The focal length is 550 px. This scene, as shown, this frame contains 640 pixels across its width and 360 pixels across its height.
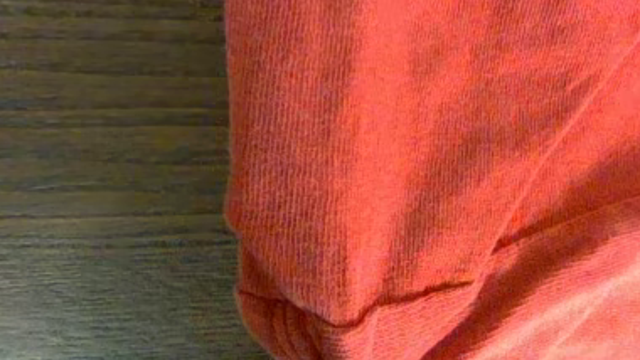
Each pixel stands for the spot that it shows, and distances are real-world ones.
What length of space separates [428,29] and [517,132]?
0.03m

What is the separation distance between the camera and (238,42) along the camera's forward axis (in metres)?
0.11

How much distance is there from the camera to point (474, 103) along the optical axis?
123mm

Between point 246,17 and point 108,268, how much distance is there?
63 millimetres

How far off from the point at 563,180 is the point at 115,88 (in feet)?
0.34

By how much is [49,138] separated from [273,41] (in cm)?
5.2

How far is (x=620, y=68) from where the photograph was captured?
12.5 cm

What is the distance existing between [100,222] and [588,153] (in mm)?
115

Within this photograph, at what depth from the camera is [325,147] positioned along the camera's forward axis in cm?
11.4

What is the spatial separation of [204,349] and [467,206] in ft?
0.23

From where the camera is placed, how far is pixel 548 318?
0.420ft

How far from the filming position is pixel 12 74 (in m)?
0.12

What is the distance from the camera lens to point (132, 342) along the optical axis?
0.423ft

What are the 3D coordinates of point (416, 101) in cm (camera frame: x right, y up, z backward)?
(2.2, 1.7, -12.2)

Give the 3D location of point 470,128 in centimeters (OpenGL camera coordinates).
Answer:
(3.4, 1.2, -12.3)

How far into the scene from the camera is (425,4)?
0.12 m

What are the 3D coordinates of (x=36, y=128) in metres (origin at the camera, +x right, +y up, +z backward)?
(-0.059, 0.010, -0.118)

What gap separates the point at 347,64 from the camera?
0.374 ft
